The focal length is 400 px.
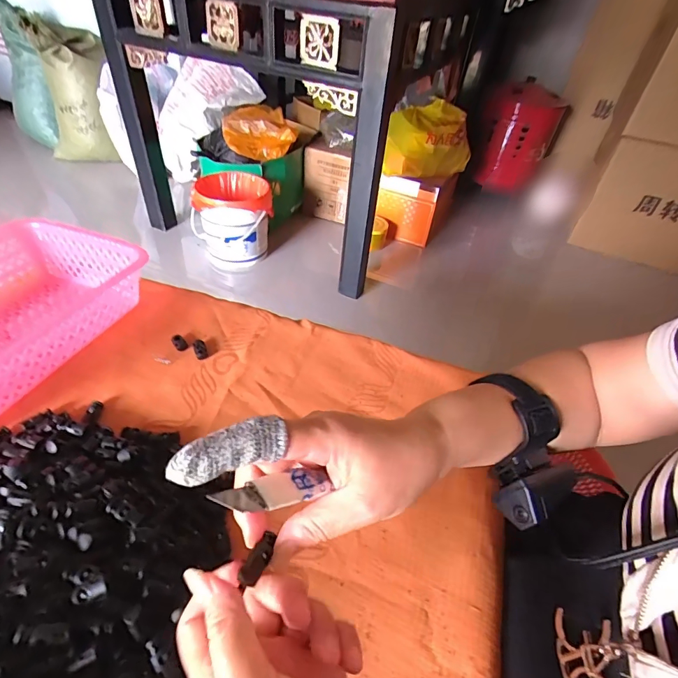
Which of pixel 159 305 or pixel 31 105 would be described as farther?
pixel 31 105

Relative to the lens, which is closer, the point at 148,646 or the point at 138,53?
the point at 148,646

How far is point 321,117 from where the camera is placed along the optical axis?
179.9 cm

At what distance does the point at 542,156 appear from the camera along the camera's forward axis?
2036 millimetres

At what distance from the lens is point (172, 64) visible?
1935mm

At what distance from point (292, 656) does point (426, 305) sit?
5.972 ft

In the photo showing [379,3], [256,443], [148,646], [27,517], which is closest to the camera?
[256,443]

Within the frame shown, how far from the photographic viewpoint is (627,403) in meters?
0.302

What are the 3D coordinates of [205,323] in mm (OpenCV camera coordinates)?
(-173, -20, 515)

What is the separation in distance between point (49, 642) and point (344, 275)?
1230 mm

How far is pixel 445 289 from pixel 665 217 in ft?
3.068

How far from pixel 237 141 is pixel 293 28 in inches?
28.57

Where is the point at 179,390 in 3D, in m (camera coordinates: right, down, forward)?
(-0.177, 0.057, 0.442)

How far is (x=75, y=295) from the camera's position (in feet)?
1.799

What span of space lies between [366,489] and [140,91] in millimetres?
1539

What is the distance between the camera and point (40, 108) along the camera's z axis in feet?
6.595

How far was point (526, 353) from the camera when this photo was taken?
210.2 centimetres

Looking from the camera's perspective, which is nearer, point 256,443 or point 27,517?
point 256,443

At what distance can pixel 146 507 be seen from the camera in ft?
1.011

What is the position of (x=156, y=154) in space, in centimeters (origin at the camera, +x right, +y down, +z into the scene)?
(-67.6, -68.7, 147.4)

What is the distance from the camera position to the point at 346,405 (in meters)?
0.443

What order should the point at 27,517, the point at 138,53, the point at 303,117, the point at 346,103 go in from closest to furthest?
the point at 27,517 → the point at 346,103 → the point at 138,53 → the point at 303,117

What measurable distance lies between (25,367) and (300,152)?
60.18 inches
